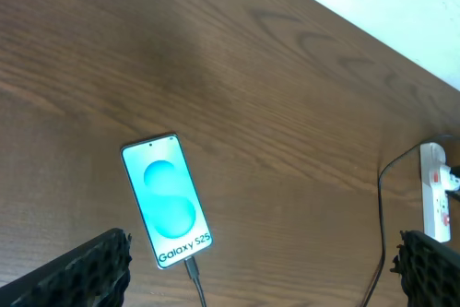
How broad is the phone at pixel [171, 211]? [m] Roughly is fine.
0.07
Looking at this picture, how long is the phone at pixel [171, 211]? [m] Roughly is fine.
0.15
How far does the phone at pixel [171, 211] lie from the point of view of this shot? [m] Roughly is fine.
0.35
